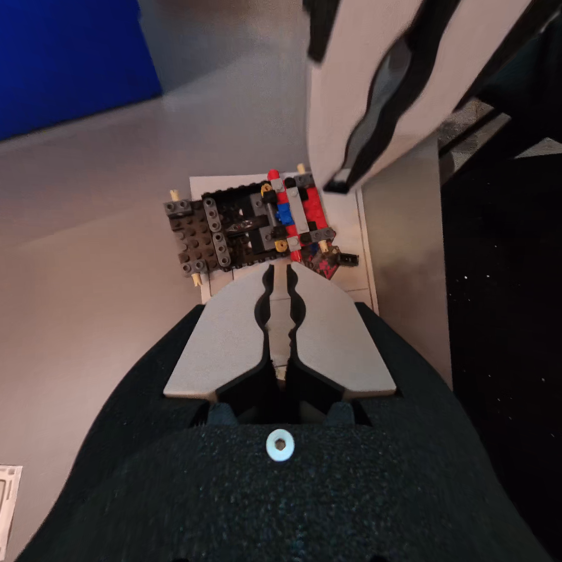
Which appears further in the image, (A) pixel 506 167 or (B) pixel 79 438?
(A) pixel 506 167

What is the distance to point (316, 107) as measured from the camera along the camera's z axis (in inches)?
3.90

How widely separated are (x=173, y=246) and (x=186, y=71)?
133 millimetres

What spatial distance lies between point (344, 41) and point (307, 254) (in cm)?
11.1

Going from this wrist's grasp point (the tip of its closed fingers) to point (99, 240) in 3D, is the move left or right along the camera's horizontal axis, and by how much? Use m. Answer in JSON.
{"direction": "left", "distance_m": 0.124}

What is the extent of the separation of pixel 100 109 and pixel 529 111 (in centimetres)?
41.8

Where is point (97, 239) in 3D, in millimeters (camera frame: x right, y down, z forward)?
(-126, -28, 161)

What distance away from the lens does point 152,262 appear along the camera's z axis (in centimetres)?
16.4

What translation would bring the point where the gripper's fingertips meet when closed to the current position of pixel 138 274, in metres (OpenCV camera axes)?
(-0.098, 0.004, 0.018)

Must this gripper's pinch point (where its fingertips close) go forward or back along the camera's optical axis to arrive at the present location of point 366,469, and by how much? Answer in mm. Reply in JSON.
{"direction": "back", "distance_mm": 98}

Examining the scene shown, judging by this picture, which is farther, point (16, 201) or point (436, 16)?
point (16, 201)

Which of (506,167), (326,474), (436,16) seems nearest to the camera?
(326,474)

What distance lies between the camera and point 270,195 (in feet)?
0.515

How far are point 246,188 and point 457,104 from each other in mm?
120

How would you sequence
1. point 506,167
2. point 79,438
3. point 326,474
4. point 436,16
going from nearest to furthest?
point 326,474 → point 436,16 → point 79,438 → point 506,167

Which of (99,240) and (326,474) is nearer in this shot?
(326,474)

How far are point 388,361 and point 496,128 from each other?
4.761 ft

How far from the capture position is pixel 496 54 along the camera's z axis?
0.301 feet

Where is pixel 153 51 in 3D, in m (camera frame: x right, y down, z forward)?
(-0.094, -0.170, 0.175)

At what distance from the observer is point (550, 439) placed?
0.593 ft

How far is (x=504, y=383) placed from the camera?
0.607ft

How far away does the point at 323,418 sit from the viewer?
0.535ft

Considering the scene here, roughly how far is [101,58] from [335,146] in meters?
0.143

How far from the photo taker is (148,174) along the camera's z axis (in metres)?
0.168

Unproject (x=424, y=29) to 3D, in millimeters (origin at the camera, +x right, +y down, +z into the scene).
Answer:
(56, -98, 92)

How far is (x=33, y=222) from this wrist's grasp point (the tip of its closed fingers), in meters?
0.168

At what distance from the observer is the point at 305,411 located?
6.45 inches
